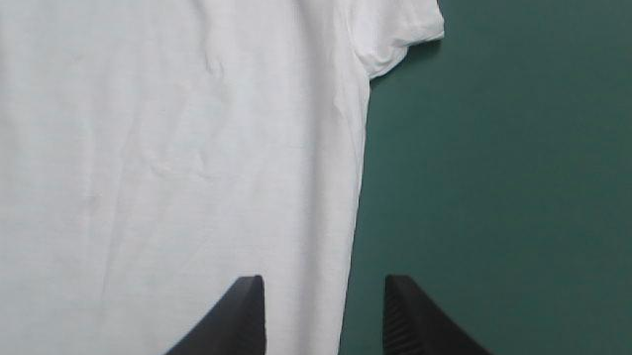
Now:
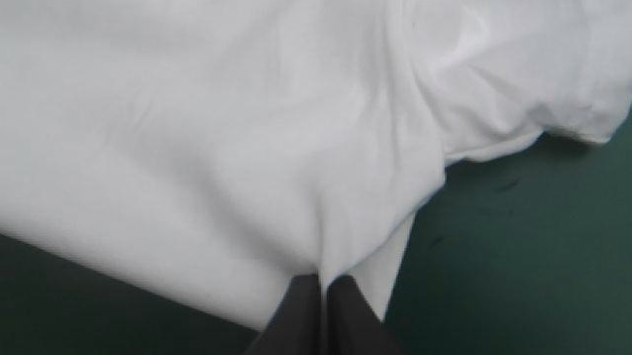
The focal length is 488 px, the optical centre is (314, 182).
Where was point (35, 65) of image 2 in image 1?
out of view
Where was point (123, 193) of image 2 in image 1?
out of view
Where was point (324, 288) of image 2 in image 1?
on the gripper
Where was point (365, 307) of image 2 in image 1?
on the gripper
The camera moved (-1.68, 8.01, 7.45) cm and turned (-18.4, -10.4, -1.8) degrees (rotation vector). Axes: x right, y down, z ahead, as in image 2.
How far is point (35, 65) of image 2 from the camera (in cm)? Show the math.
In image 1: out of view, so can't triangulate
Estimated depth ~ 17.3 cm
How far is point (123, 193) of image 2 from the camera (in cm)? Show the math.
In image 1: out of view, so can't triangulate
Estimated depth ~ 15.7 cm
